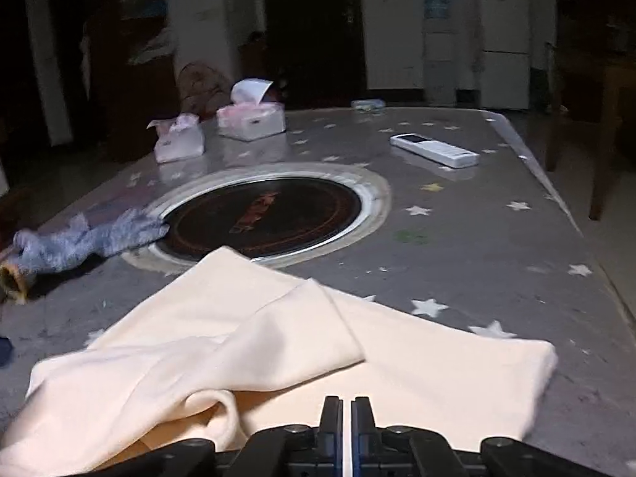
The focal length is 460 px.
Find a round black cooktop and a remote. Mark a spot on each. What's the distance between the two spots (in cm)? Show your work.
Round black cooktop: at (276, 215), depth: about 50.2 cm
Remote: at (448, 154), depth: about 59.8 cm
Offset across the image: about 24.2 cm
Depth offset = 59.8 - 50.2 = 9.6 cm
Straight-line distance = sqrt(offset across the image^2 + depth offset^2) = sqrt(24.2^2 + 9.6^2) = 26.0 cm
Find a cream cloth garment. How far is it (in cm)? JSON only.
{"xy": [239, 349], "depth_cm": 25.5}
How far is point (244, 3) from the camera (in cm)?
388.7
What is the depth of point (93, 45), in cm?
304.6
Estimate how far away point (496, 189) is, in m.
0.519
